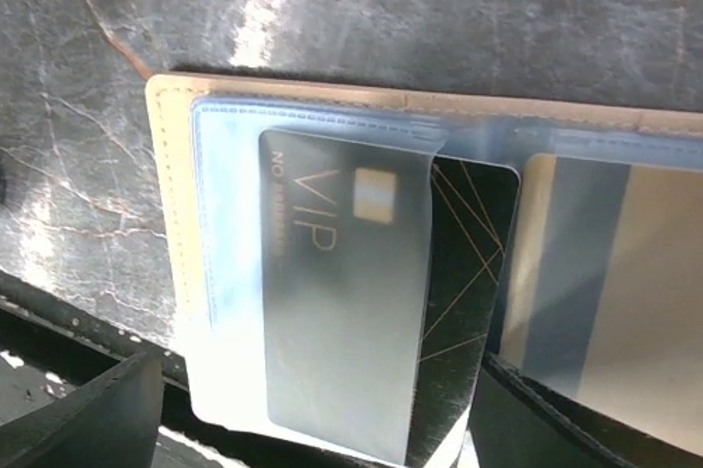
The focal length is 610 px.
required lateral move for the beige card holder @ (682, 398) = Right
